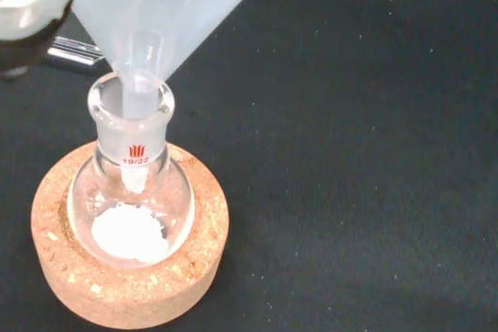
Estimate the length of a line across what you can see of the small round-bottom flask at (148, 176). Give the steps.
Real size ≈ 4.1 cm
Edges: (84, 165), (189, 184)
Size in the image = √((189 − 84)² + (184 − 165)²) = 107 px
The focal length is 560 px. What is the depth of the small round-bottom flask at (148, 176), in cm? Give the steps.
Depth = focal length × real size ÷ size in the image = 560 × 4.1 ÷ 107 = 21.5 cm
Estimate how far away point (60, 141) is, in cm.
27.8
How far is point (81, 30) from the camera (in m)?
0.32
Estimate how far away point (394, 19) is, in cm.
36.2
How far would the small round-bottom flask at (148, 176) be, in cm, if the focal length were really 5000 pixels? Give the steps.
Depth = focal length × real size ÷ size in the image = 5000 × 4.1 ÷ 107 = 191.6 cm
